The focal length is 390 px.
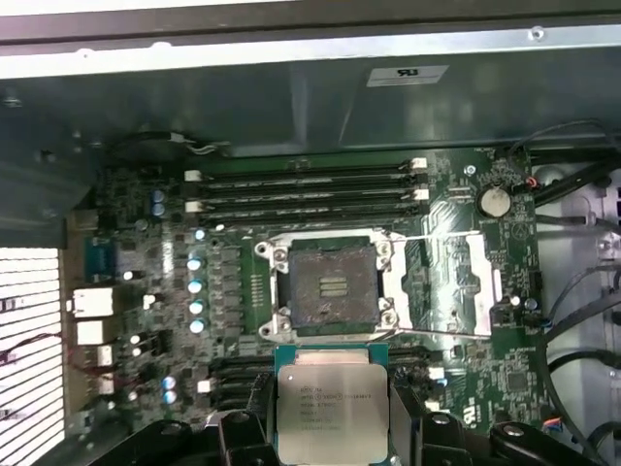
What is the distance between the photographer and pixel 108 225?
0.261 meters

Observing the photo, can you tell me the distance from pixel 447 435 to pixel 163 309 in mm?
211

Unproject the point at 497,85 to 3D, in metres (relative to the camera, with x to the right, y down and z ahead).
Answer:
(0.084, -0.068, 0.170)

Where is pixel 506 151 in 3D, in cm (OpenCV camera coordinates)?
(13.7, -6.0, 26.4)

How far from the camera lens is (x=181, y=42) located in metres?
0.116

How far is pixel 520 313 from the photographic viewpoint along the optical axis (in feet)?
0.864

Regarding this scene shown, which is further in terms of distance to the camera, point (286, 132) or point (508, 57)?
point (286, 132)

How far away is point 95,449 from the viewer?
233 millimetres

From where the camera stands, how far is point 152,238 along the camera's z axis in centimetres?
26.4

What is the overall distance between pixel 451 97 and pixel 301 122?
0.076m

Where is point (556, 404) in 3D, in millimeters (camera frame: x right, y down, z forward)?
(163, 110, 251)

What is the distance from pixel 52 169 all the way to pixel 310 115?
128mm

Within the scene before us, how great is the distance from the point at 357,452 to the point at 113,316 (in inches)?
7.03

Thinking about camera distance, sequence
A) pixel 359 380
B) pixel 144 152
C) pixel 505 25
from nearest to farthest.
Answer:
pixel 505 25, pixel 359 380, pixel 144 152

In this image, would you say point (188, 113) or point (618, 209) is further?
point (618, 209)

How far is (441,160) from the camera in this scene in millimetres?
267

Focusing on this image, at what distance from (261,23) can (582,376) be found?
31.2 cm

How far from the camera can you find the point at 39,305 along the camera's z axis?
0.680 ft

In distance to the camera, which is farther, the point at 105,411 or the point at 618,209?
the point at 618,209

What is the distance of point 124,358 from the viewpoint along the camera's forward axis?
0.846ft

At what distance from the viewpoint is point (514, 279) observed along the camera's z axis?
0.264 metres

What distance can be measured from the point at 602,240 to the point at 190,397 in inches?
12.35

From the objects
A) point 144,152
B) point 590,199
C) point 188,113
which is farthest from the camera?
point 590,199
